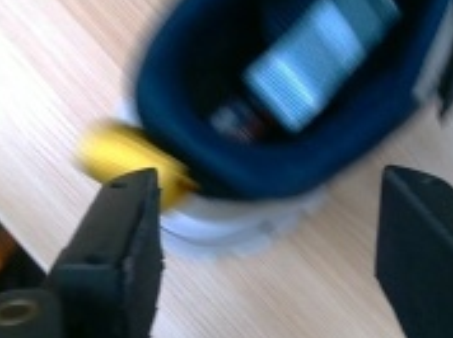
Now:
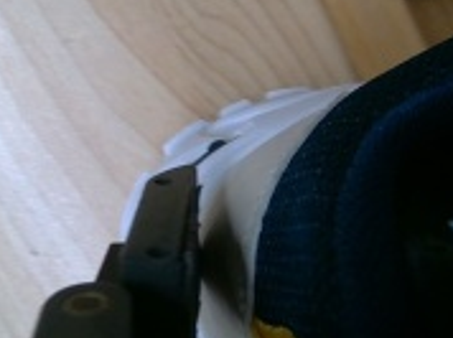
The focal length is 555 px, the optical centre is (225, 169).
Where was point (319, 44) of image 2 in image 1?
out of view
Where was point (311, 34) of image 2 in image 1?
out of view
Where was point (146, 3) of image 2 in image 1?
out of view
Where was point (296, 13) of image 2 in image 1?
out of view
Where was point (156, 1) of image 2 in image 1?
out of view
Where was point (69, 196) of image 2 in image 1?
out of view
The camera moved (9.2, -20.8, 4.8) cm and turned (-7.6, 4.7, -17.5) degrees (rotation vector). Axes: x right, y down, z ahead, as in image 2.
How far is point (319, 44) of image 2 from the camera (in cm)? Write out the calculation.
Same point in image 1: out of view, so can't triangulate
Depth by eye ≈ 17.0 cm
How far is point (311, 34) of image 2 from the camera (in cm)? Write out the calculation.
Same point in image 1: out of view, so can't triangulate
Depth by eye ≈ 16.9 cm
